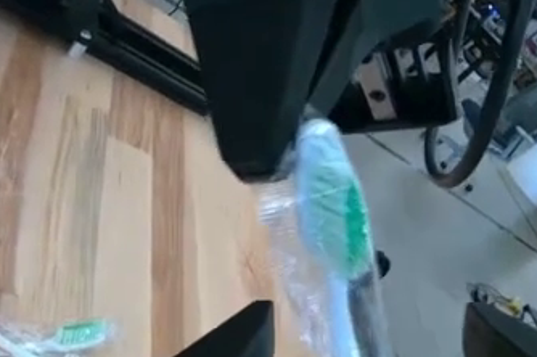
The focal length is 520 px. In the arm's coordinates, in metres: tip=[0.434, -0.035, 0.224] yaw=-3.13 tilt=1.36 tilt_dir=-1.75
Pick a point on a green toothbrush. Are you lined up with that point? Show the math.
Green toothbrush: pixel (332, 206)
Where the gripper would land if lowered straight down: (364, 326)
Offset right in the image ≈ -0.022 m
Offset up in the image ≈ 0.007 m
Image right, in the arm's axes = (cos(yaw), sin(yaw)) = (cos(-3.13), sin(-3.13)) = (-1.000, -0.012)
Image up, in the arm's axes = (-sin(yaw), cos(yaw)) = (0.012, -1.000)
Move = offset right · image right + offset up · image up = -0.022 · (-1.000, -0.012) + 0.007 · (0.012, -1.000) = (0.022, -0.007) m
New position = tip + move = (0.434, -0.035) + (0.022, -0.007) = (0.456, -0.042) m
Length of the move = √(0.022² + (-0.007)²) = 0.023 m
Lined up (within 0.02 m)? 0.023 ≥ 0.02, so no
